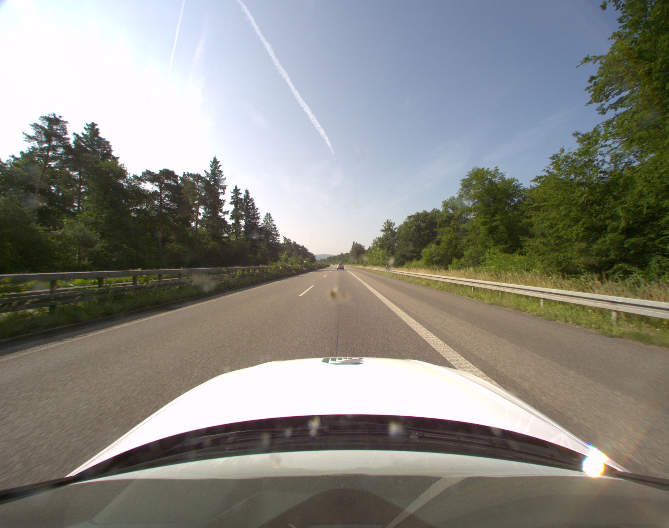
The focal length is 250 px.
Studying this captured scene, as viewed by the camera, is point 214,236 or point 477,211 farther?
point 214,236

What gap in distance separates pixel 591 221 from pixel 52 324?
85.4 ft

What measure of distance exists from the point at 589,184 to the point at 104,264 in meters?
53.8

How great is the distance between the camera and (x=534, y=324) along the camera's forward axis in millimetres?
6161

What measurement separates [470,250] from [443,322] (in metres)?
45.2

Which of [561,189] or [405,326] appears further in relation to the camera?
[561,189]

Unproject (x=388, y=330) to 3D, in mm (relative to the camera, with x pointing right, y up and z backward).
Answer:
(1144, -1547, -5797)

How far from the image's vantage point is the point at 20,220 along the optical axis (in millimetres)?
23413

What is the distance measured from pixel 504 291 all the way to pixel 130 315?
12.7m

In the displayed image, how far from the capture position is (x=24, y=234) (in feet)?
76.4

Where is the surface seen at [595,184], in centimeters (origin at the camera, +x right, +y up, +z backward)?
(1752, 530, -1714)

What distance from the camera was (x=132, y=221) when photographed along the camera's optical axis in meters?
43.3

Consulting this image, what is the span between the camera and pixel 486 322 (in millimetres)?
6333

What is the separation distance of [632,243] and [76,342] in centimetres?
2412

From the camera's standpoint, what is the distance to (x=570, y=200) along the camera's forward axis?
702 inches

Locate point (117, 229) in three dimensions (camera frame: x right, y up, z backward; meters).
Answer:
(-33.63, 4.89, -37.89)

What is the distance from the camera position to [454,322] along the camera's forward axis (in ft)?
21.1

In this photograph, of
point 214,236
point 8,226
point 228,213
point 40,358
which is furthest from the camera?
point 228,213

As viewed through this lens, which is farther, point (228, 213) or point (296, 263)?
point (228, 213)

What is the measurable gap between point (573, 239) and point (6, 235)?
152ft

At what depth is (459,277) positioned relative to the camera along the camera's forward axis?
1416cm

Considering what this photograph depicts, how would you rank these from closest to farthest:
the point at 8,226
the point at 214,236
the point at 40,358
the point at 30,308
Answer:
the point at 40,358, the point at 30,308, the point at 8,226, the point at 214,236

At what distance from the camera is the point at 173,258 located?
53020 millimetres
